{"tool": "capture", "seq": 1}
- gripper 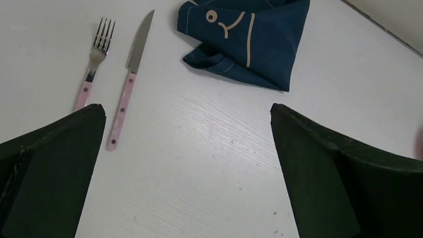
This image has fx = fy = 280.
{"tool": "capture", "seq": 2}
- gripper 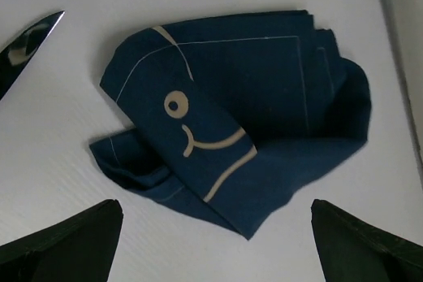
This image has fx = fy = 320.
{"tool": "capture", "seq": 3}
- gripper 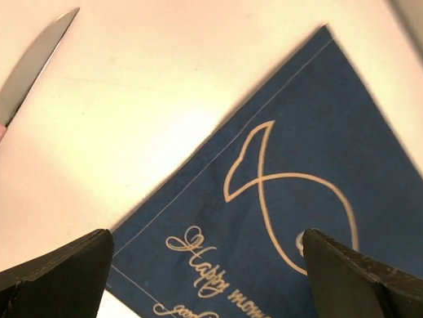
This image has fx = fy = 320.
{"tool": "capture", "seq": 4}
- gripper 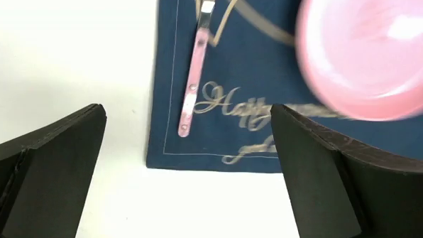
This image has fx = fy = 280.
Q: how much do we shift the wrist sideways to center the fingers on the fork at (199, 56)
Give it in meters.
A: 0.008 meters right
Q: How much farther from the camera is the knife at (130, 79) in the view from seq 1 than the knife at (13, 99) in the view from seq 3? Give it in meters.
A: 0.152 meters
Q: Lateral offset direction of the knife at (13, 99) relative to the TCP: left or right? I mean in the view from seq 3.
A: Left
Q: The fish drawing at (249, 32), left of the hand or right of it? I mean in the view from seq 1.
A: Right
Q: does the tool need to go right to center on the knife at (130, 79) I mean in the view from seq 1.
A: No
